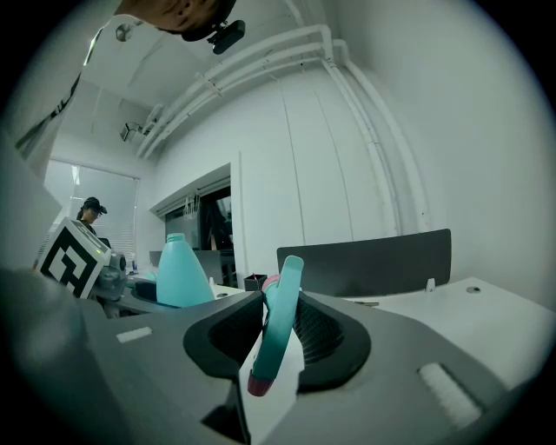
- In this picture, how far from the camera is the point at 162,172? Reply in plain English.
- The distance between the lens and the point at 162,172 is 167.5 centimetres.
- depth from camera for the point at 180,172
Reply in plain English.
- The z-distance from the camera to the point at 180,172 is 140.7 centimetres.
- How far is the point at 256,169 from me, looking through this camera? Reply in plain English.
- By my estimate, the point at 256,169 is 97.2 centimetres from the camera.
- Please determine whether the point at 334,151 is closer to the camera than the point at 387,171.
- Nope
